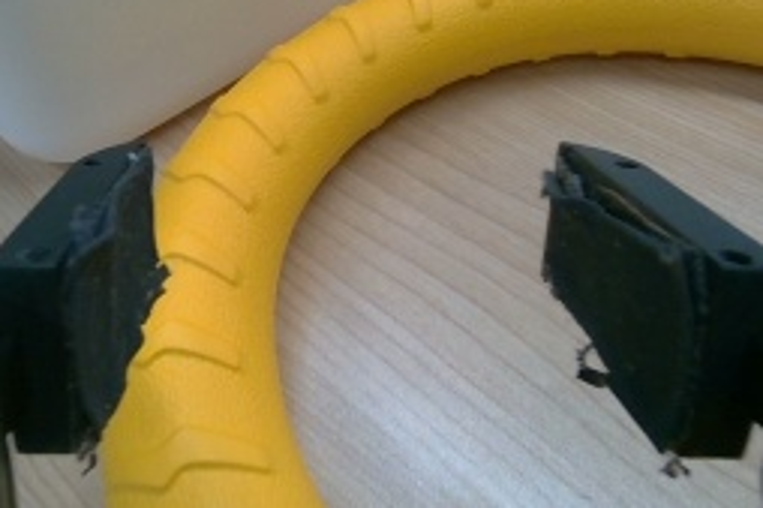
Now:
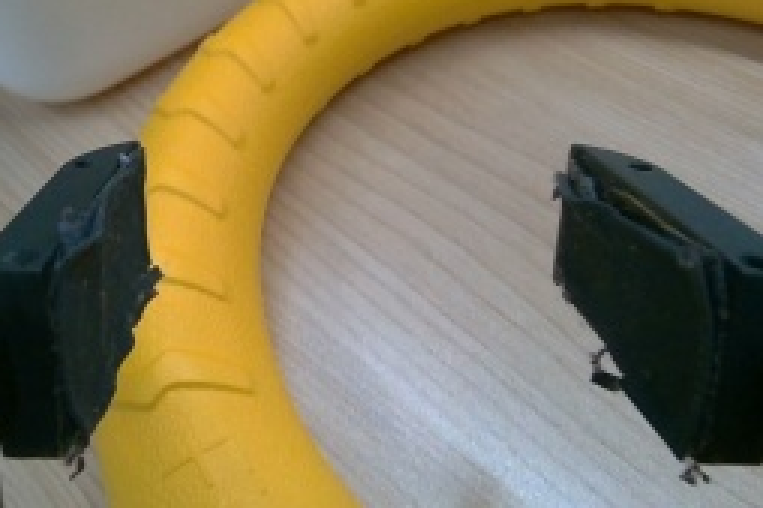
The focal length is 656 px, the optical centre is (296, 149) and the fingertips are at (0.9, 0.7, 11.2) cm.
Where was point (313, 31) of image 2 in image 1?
[323, 89]
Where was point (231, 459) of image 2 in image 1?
out of view
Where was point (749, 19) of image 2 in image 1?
out of view
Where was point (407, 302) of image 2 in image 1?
[426, 365]
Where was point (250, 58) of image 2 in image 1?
[260, 118]
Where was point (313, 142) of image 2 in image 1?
[327, 200]
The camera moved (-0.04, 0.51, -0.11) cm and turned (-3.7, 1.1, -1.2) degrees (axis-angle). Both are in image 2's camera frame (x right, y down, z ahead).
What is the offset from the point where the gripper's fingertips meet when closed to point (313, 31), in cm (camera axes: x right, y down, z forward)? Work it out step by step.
Match in image 1: (323, 89)
Lens distortion: small, but the shift is too small to rely on once the turn is undone
Depth ~ 19.9 cm
Right of the camera = (x - centre x) * depth / focal length = (313 - 296) * 19.9 / 656 = 0.5 cm
Down from the camera = (y - centre y) * depth / focal length = (31 - 149) * 19.9 / 656 = -3.6 cm
Offset = (right, down, depth) - fingertips = (0.5, -3.6, 19.9) - (0.9, 0.7, 11.2) = (-0.4, -4.3, 8.7) cm
Between the fingers? no
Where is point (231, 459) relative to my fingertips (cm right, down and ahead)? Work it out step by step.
Match in image 1: out of view, so can't triangulate
Depth ~ 11.4 cm
Right of the camera = (x - centre x) * depth / focal length = (231 - 296) * 11.4 / 656 = -1.1 cm
Down from the camera = (y - centre y) * depth / focal length = (459 - 149) * 11.4 / 656 = 5.4 cm
Offset = (right, down, depth) - fingertips = (-1.1, 5.4, 11.4) - (0.9, 0.7, 11.2) = (-2.0, 4.7, 0.2) cm
Between the fingers? no
